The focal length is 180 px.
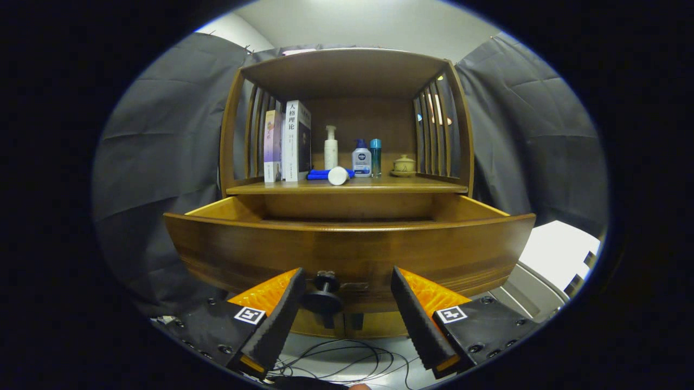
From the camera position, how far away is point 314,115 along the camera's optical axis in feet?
2.015

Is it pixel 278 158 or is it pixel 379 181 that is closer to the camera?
pixel 379 181

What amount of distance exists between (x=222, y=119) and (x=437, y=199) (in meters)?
1.151

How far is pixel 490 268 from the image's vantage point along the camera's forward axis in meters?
0.148

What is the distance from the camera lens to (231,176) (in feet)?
1.146

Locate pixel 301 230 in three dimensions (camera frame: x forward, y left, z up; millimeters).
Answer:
(141, 41, -27)

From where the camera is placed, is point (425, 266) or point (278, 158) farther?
point (278, 158)

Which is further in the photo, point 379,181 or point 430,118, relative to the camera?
point 430,118

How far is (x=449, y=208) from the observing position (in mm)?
350

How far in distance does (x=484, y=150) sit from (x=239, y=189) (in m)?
1.228

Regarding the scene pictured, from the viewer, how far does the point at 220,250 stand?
0.155 metres

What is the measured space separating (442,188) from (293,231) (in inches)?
11.40

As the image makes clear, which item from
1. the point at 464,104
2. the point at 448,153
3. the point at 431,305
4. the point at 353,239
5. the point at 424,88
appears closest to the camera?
the point at 431,305

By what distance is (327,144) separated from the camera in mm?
539

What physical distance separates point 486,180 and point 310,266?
107.9 centimetres

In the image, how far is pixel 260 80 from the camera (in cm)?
36.0

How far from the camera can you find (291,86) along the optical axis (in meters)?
0.452

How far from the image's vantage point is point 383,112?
1.991 feet

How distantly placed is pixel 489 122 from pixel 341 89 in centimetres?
101.0

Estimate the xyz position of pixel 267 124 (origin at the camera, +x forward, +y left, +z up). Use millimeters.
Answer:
(416, 238, 253)

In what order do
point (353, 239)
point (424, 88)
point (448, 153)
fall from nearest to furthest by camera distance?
point (353, 239), point (448, 153), point (424, 88)

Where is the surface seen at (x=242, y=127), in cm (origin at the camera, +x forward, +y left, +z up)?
(77.6, 61.4, 48.2)

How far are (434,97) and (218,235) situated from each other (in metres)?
0.607
